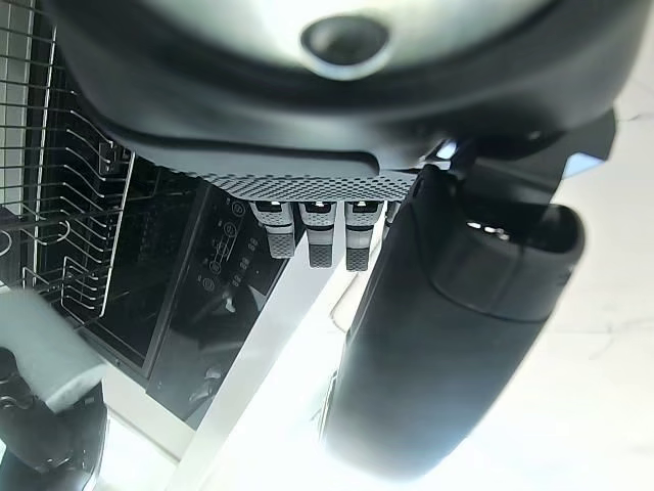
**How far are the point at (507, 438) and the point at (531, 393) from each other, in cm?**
12.2 centimetres

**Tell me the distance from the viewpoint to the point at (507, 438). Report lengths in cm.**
64.0 centimetres

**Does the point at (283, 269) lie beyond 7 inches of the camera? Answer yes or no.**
yes

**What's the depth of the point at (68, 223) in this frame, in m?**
0.421 metres

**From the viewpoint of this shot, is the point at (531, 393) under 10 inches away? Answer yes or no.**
no

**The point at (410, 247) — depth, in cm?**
6.8 centimetres

